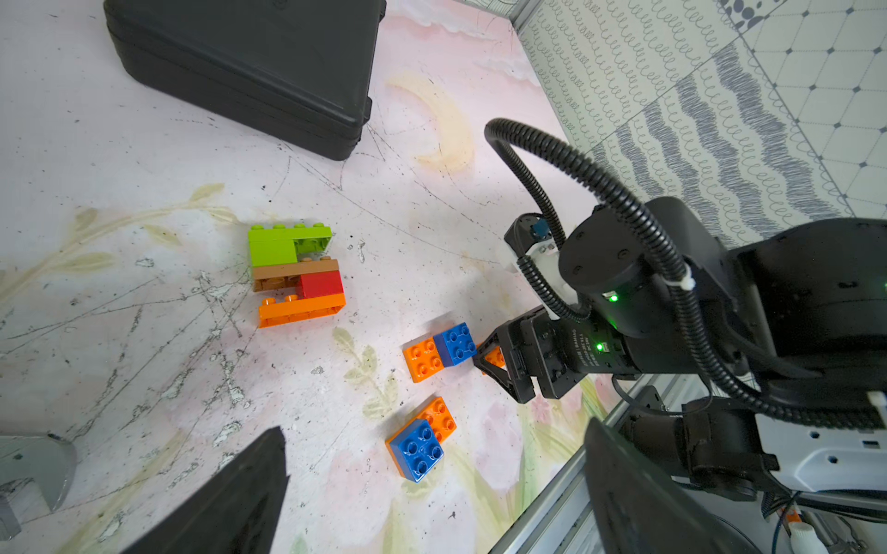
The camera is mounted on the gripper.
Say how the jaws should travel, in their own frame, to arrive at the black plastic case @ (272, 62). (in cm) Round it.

14 to the left / 12 up / 24 forward

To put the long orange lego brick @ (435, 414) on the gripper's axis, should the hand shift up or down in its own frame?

down

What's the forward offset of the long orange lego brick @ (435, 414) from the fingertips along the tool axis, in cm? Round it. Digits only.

14

